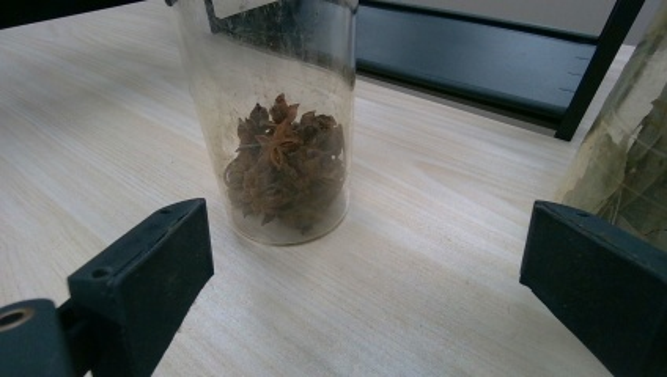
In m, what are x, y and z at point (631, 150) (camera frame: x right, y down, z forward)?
(0.092, -0.012, 0.105)

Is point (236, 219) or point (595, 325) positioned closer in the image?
point (595, 325)

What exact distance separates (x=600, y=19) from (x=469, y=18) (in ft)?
0.53

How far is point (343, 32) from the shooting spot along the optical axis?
11.6cm

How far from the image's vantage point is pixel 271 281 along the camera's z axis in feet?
0.48

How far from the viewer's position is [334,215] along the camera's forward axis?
0.16 meters

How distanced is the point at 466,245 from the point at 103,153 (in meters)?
0.22

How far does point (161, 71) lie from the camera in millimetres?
316

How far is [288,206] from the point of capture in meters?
0.15

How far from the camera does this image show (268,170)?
13.5 centimetres

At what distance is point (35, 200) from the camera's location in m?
0.18

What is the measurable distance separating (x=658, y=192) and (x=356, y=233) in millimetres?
110

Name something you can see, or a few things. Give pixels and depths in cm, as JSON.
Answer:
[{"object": "star-anise jar", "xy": [274, 124], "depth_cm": 12.3}]

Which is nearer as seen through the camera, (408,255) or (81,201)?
(408,255)

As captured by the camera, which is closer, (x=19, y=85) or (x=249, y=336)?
(x=249, y=336)

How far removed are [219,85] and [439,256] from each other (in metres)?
0.12

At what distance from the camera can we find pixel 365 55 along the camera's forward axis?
0.33 metres

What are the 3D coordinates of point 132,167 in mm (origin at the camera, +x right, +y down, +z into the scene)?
(-121, -13, 206)
